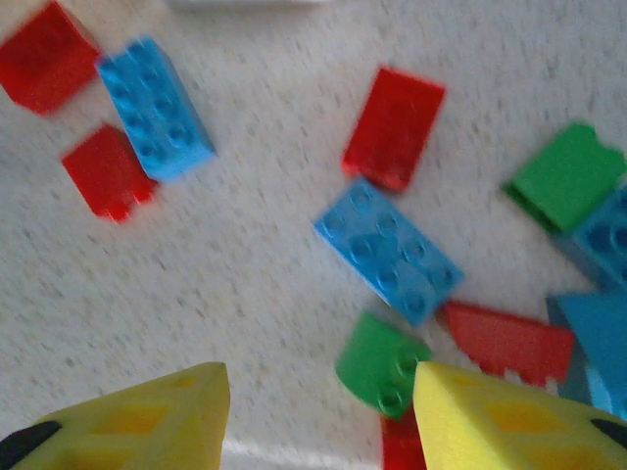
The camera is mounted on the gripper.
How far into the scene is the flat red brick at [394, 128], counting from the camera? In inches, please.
~6.5 in
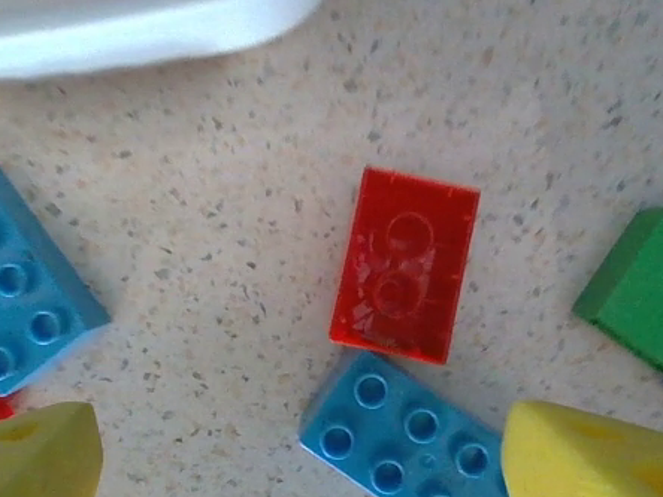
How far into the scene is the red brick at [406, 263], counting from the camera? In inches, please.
~6.3 in
